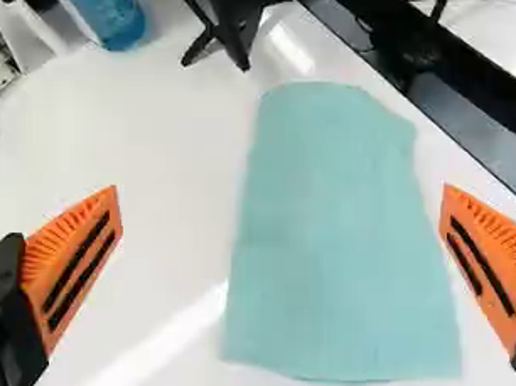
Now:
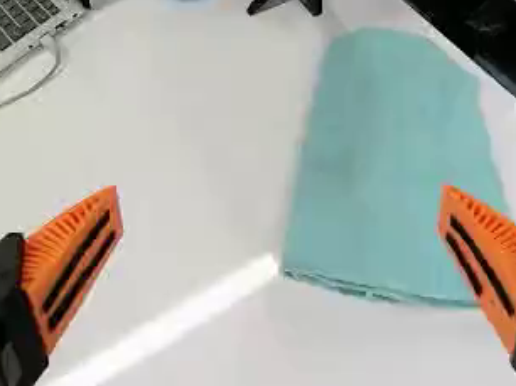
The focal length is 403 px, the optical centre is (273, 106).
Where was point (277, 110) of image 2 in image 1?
[213, 173]
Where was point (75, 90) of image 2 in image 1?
[7, 166]
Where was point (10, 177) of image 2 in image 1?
out of view
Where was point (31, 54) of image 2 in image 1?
out of view
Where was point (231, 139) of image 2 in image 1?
[168, 209]
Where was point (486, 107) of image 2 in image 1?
[422, 152]
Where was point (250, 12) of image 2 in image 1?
[184, 63]
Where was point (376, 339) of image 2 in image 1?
out of view
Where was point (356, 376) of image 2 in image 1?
out of view
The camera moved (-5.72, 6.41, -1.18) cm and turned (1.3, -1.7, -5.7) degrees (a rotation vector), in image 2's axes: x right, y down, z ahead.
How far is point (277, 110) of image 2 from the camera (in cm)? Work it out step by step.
Match in image 1: (213, 173)
Lens distortion: small
Corrected for the turn = (213, 173) rotated by (-1.3, 1.7, 5.7) degrees = (218, 176)
Disparity in y = 176 - 110 = 66 px
Pixels from centre = 176 - 106 = 70 px
Depth = (focal length * move down - pixels from centre * move ahead) / disparity = (403 * 6.41 - 70 * (-1.18)) / 66 = (2583.23 - (-82.6)) / 66 = 2665.83 / 66 = 40.4 cm
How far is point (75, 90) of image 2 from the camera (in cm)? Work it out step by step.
Match in image 1: (7, 166)
Lens distortion: small
Corrected for the turn = (7, 166) rotated by (-1.3, 1.7, 5.7) degrees = (18, 148)
Disparity in y = 148 - 90 = 58 px
Pixels from centre = 148 - 106 = 42 px
Depth = (focal length * move down - pixels from centre * move ahead) / disparity = (403 * 6.41 - 42 * (-1.18)) / 58 = (2583.23 - (-49.56)) / 58 = 2632.79 / 58 = 45.4 cm
